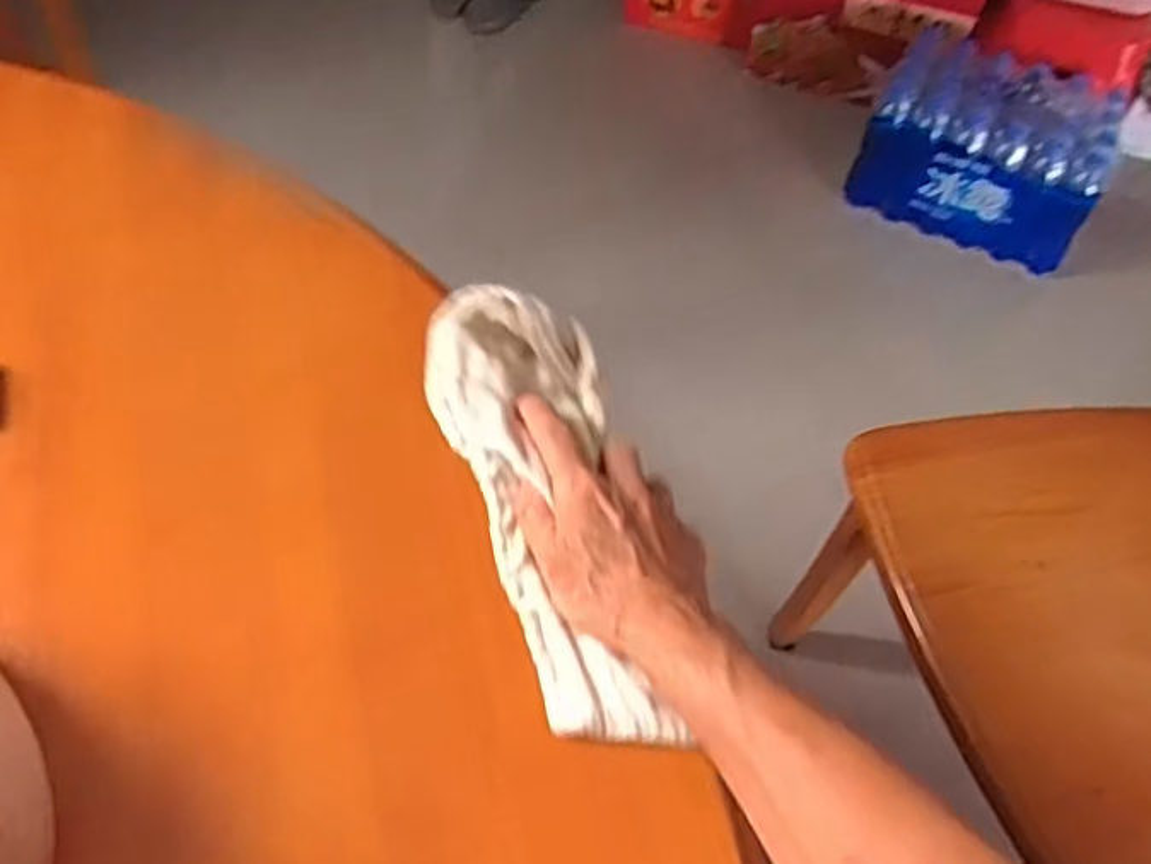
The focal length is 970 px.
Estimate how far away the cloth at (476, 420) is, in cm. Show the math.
Opposite edges: (487, 283), (603, 740)
Actual size ≈ 23.1 cm
Apparent size = √((603 − 487)² + (740 − 283)²) = 471 px
Depth = focal length × actual size / apparent size = 970 × 23.1 / 471 = 47.6 cm
